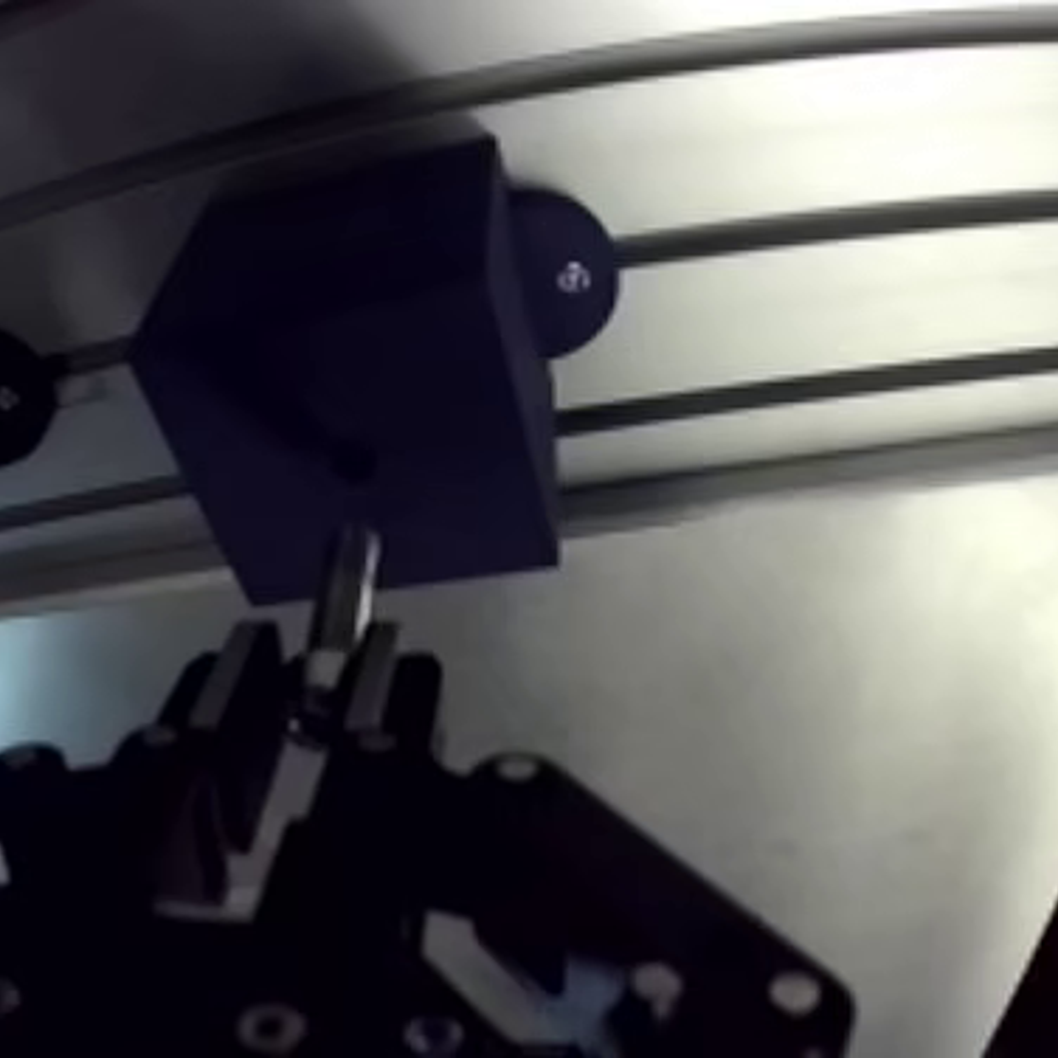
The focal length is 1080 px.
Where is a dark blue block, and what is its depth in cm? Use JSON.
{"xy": [341, 375], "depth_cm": 20.7}
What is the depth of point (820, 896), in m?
0.46
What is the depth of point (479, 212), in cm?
21.1
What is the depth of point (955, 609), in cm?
33.3
